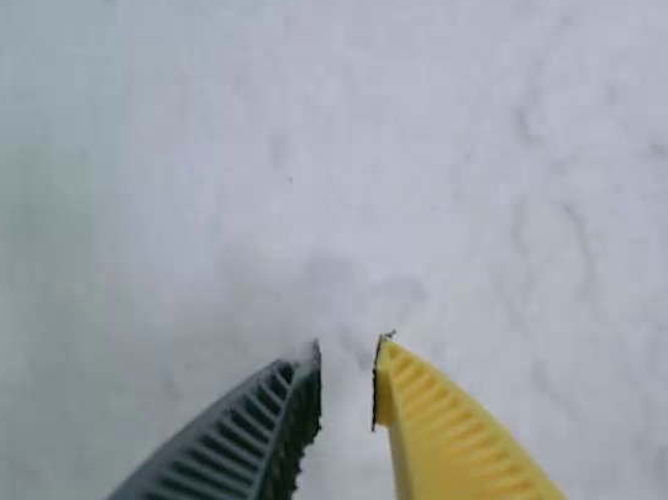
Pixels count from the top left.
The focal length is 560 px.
Input: I need to know which of point 546,489 and point 634,115 is farther from the camera.
Output: point 634,115
Input: Range to point 583,459? In meters, please. Digits only.
Output: 0.138
Input: Which lies at the greater depth: point 10,43 or point 582,270?
Output: point 10,43
Input: What's the camera depth reading for point 161,293? In meters, please. Digits only.
Output: 0.160
Input: need distance point 634,115 to point 582,270
In meters, please. Digits only.
Output: 0.045
